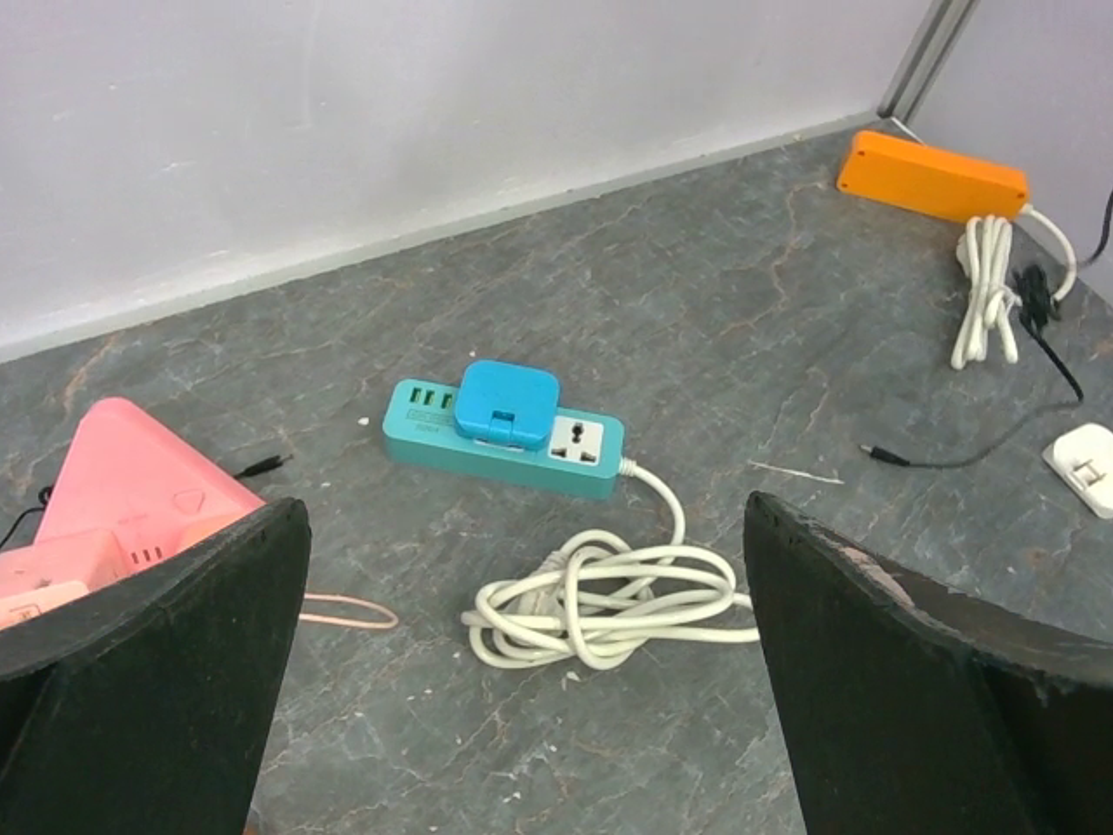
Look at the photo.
Query: To push the pink triangular socket block at <145, 491> away from the white adapter at <1098, 465>, should I put my hand on the right or left side of the pink triangular socket block at <145, 491>, as seen from the camera? Format: JSON
Result: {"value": "right"}
Query: If the image were spun a whole turn in its own plane, would the pink triangular socket block at <145, 491> lie to the right or left of the blue adapter at <493, 430>? Format: JSON
Result: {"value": "left"}
Query: If a spotlight sweeping sideways lit the teal socket strip first and then the white adapter at <1098, 465>, which way was it moving, left or right? Format: JSON
Result: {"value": "right"}
